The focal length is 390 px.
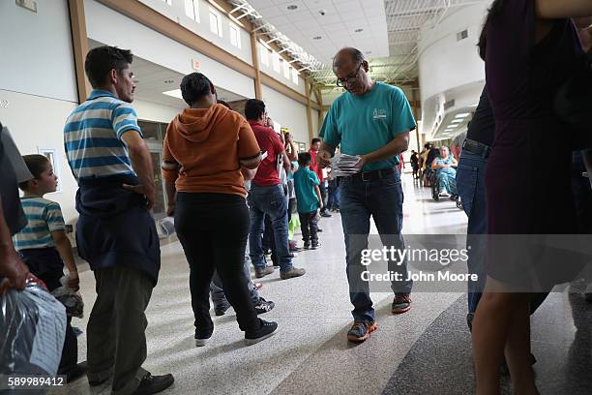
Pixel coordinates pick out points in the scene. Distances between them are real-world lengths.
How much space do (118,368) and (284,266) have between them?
79.4 inches

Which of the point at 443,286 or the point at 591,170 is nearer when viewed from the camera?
the point at 591,170

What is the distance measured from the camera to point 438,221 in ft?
19.5

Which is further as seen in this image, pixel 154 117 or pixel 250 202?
pixel 154 117

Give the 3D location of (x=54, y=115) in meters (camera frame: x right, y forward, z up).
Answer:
(-3.30, 5.32, 1.12)

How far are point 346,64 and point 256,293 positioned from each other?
5.17 feet

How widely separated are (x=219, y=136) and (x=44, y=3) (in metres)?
5.01

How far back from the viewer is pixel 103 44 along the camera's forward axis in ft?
20.4

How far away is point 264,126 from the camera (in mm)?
3396

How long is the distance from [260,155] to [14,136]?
13.9ft

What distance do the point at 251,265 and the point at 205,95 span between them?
2.60 meters

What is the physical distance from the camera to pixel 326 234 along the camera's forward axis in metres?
5.88

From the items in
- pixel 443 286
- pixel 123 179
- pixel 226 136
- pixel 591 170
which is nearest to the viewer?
pixel 591 170

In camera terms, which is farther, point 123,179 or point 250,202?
point 250,202

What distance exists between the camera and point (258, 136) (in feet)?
10.9

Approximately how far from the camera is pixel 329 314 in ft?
8.05

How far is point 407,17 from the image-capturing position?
1385cm

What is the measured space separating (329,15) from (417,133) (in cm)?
1883

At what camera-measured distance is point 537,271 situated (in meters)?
1.10

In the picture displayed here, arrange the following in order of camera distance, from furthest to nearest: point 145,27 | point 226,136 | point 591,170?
point 145,27
point 226,136
point 591,170

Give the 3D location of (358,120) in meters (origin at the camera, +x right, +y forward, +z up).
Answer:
(0.35, 2.20, 0.43)

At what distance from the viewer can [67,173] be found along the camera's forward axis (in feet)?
18.1

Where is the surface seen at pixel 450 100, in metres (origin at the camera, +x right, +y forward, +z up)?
(6.34, 16.02, 4.00)
